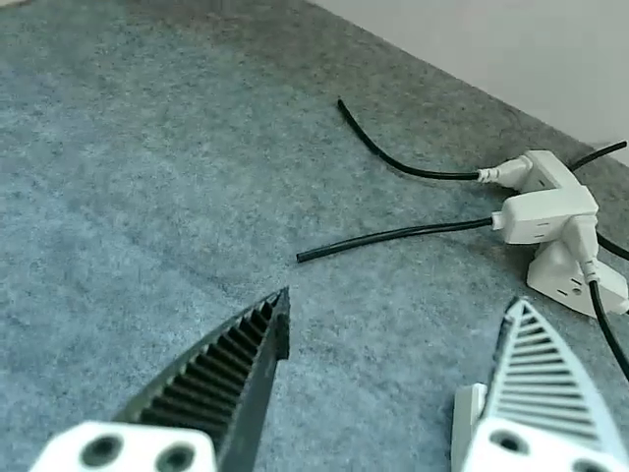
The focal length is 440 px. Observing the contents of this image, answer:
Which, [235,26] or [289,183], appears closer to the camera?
[289,183]

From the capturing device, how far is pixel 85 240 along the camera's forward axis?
232mm

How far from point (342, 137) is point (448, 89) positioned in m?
0.132

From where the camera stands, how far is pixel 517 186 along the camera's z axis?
318 millimetres

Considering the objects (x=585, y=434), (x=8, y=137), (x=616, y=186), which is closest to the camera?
(x=585, y=434)

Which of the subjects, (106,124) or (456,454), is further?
(106,124)

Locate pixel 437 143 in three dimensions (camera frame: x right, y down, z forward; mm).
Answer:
(95, -73, 344)

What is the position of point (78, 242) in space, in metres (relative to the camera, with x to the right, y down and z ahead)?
(-0.122, 0.003, 0.230)

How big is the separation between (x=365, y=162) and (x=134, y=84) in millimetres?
171

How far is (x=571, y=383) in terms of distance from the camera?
8.6 centimetres

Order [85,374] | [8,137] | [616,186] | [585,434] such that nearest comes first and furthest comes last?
[585,434]
[85,374]
[8,137]
[616,186]

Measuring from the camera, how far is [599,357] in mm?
258

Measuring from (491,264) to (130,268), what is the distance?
0.700 ft

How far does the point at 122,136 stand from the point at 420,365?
22.4cm

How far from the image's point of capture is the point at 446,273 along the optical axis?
10.58 inches

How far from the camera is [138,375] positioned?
0.198 m

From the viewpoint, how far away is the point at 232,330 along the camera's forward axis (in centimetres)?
10.6

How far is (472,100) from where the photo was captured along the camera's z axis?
0.391m

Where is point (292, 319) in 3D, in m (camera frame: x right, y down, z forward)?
(-0.012, 0.042, 0.230)

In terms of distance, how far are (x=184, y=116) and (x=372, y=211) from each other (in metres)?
0.143

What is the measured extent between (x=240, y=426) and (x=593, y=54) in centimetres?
39.4

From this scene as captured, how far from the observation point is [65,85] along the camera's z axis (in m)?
0.298

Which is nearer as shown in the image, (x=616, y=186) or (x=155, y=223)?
(x=155, y=223)
